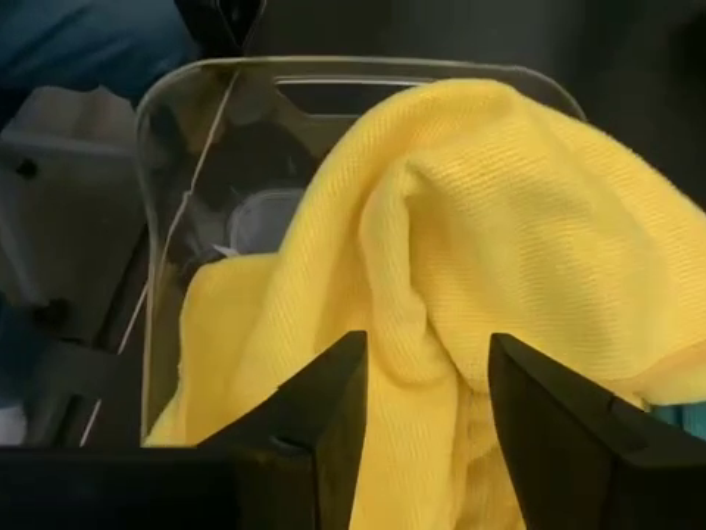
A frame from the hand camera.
Distance of the surface at [347, 420] relative to the surface at [418, 249]? Round it.
0.10 metres
Roughly how far is the surface at [481, 373] from the yellow towel at pixel [503, 237] in the actual scene? Round it.
0.05 metres
depth from camera for the surface at [527, 227]
Round it.
0.15 metres
